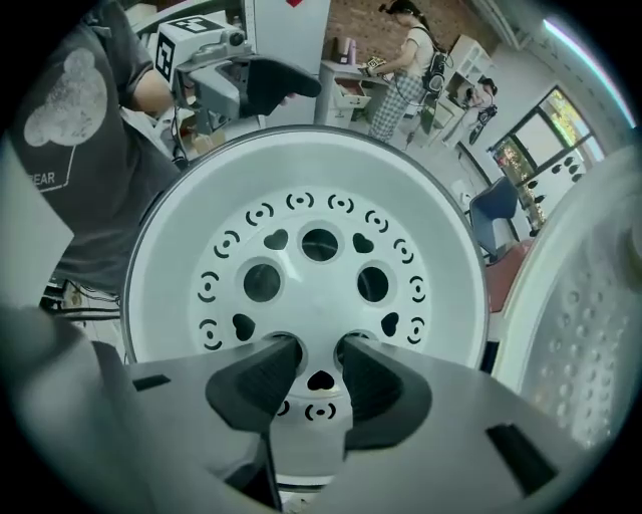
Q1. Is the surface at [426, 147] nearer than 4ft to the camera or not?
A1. no

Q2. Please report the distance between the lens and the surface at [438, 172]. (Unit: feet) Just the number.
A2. 5.5

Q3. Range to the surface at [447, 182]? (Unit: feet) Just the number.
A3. 5.6

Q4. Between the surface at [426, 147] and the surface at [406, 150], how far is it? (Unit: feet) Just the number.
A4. 1.9

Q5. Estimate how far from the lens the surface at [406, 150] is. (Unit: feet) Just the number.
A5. 5.3

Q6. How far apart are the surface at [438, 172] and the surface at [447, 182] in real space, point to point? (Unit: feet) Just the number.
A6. 0.7

